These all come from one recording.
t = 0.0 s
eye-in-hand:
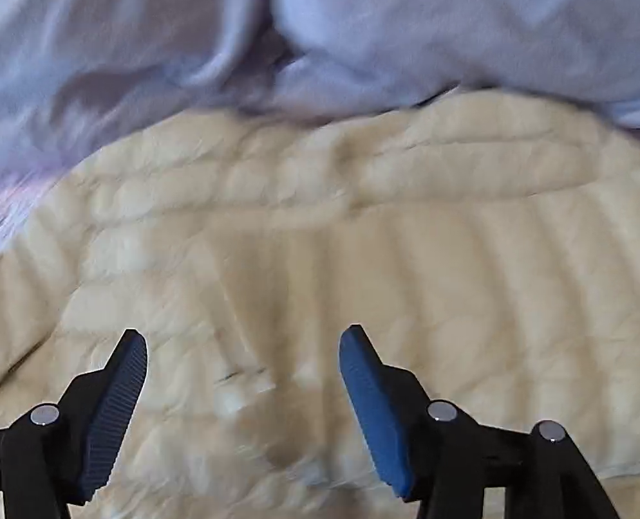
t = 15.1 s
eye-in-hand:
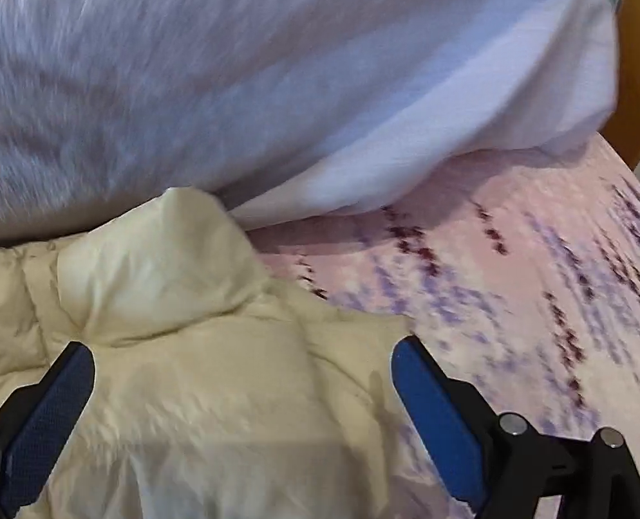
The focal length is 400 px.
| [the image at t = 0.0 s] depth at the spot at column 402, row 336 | 0.197 meters. |
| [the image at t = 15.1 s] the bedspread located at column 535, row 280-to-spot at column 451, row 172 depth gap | 0.037 meters. |
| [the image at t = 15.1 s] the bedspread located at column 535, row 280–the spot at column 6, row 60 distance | 0.260 meters. |
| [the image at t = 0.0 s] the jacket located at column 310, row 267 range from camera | 0.222 meters. |
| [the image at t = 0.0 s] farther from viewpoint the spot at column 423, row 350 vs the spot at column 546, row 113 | The spot at column 546, row 113. |
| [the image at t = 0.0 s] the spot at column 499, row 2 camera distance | 0.199 meters. |
